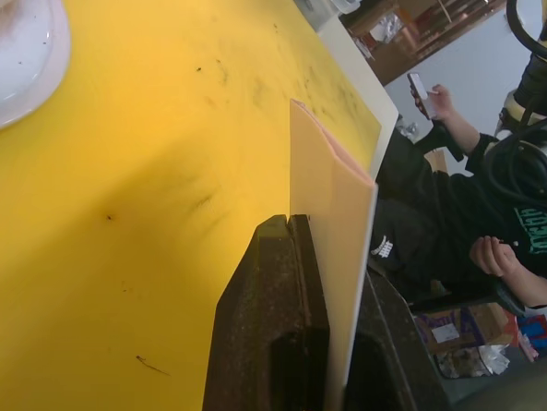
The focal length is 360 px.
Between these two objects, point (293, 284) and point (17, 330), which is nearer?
point (293, 284)

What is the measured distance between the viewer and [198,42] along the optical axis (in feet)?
0.722

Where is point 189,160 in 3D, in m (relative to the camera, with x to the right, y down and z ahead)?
(-0.040, -0.021, 0.170)

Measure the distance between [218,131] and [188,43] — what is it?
59 millimetres

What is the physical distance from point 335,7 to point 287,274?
0.423 meters

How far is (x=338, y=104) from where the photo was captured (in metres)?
0.365

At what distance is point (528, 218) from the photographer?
34.21 inches

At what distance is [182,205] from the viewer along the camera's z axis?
155 millimetres

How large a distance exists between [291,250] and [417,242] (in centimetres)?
98.1

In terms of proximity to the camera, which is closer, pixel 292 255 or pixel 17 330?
pixel 292 255

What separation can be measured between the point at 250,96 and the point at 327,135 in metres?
0.179

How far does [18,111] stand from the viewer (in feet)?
0.363

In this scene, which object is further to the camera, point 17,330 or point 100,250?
point 100,250

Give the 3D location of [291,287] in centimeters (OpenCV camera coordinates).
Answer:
(0.3, 1.4, 6.5)

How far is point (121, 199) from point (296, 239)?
0.281 ft

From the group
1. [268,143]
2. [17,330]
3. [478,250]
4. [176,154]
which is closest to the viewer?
[17,330]

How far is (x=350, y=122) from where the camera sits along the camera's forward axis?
1.212 ft

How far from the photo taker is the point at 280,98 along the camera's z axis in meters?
0.272

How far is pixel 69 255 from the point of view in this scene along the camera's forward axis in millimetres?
112

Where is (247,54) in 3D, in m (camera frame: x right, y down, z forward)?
(-0.019, -0.109, 0.261)

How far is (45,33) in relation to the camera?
12.6 centimetres

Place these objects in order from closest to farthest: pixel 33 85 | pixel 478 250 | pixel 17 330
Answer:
pixel 17 330 → pixel 33 85 → pixel 478 250

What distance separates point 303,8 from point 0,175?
387mm
